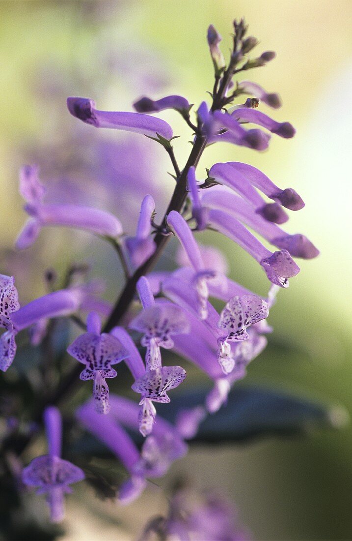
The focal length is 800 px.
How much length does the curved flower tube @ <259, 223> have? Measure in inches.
It comes to about 1.0 inches.

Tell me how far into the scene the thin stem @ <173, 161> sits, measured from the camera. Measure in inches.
I'd say 6.1 inches.

